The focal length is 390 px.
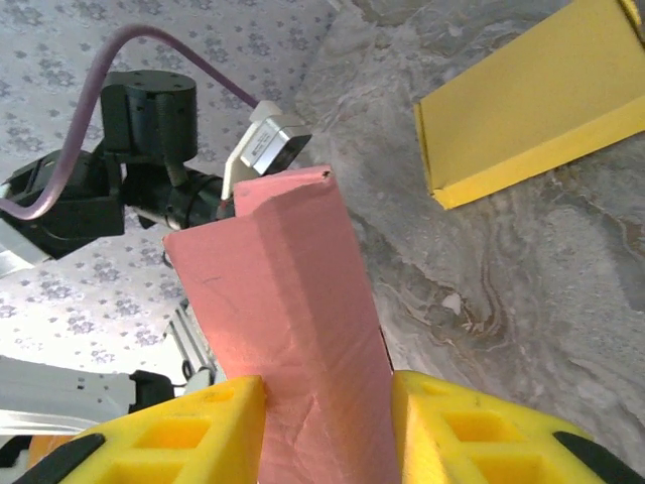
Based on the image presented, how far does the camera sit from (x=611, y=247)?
30.0cm

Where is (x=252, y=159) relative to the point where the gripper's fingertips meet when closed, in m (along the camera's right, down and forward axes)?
(-0.052, -0.095, 0.188)

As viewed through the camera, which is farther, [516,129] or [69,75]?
[69,75]

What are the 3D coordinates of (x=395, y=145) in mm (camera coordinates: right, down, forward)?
(94, -127, 516)

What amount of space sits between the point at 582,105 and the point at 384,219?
0.762 ft

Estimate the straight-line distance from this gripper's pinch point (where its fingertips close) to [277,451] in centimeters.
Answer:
2.1

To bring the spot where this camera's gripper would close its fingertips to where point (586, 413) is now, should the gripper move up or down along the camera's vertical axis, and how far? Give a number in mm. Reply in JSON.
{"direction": "down", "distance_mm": 86}

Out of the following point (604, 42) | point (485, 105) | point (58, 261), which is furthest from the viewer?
point (58, 261)

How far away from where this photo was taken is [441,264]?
1.326 feet

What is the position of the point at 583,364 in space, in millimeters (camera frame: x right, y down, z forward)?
(191, 90, 288)

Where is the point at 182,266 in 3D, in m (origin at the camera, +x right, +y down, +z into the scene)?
(-0.032, 0.005, 0.089)

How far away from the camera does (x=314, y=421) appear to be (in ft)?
0.292

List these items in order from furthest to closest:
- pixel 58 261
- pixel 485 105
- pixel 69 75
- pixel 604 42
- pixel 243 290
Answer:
pixel 58 261 → pixel 69 75 → pixel 485 105 → pixel 604 42 → pixel 243 290

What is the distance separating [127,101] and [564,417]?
39.4 centimetres

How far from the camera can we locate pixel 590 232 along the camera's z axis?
0.314 metres

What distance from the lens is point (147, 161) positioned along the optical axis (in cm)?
31.0

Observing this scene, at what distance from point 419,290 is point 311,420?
0.340 meters

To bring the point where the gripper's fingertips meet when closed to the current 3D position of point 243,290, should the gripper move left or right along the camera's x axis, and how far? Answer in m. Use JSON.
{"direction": "left", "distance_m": 0.018}

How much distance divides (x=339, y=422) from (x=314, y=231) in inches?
1.74

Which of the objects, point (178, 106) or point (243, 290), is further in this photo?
point (178, 106)

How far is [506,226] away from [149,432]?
0.364 m

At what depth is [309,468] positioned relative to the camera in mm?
95

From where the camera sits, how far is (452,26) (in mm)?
515

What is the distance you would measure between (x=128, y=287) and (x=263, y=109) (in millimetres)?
629

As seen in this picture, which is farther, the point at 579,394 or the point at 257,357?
the point at 579,394

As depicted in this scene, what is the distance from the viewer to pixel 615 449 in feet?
0.852

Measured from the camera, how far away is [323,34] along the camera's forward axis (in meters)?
0.819
